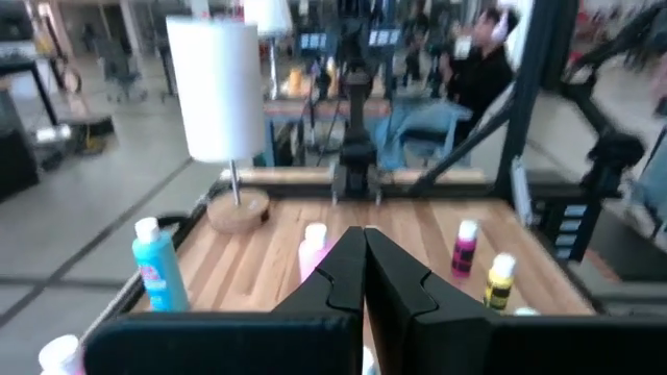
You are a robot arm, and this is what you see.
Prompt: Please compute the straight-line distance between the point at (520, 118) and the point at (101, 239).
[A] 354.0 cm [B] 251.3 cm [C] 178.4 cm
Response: B

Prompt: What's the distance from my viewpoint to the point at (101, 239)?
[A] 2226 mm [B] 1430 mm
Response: A

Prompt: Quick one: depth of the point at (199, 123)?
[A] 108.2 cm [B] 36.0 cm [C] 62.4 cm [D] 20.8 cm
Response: C

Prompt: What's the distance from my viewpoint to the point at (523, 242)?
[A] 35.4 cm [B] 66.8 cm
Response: B

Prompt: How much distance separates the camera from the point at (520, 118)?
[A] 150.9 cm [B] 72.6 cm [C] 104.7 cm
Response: B

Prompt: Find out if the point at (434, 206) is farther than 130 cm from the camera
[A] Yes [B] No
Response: B

